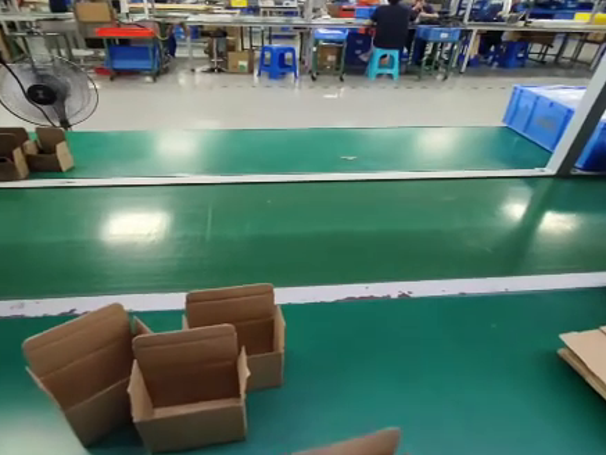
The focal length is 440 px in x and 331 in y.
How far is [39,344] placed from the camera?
0.407 meters

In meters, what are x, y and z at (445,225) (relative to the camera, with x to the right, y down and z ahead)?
(0.363, -0.011, 1.150)

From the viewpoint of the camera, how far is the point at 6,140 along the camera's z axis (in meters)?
0.920

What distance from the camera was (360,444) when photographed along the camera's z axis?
0.340 metres

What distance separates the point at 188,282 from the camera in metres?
1.241

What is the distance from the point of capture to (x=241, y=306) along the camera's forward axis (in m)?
0.472

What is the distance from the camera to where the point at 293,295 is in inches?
25.57

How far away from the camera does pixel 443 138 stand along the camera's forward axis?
505.9 cm

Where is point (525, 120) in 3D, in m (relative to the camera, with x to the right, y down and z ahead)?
(0.686, -0.439, 1.340)

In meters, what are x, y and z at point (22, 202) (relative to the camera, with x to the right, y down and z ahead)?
(-0.632, -0.075, 0.958)

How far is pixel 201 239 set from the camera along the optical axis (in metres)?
1.136

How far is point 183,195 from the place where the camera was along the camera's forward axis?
1035 mm
